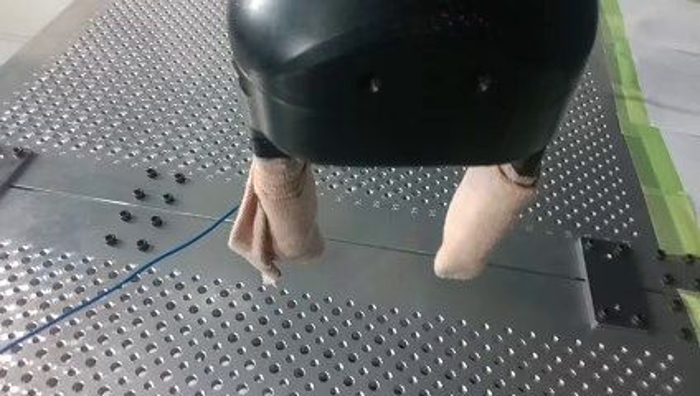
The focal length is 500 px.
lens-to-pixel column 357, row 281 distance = 45.9 cm
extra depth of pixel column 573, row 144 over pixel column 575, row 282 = 13.6 cm
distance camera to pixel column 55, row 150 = 53.7 cm
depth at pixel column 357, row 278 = 46.1 cm
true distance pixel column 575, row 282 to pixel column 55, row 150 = 54.9 cm
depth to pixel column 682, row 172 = 59.6 cm
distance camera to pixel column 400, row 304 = 44.7 cm
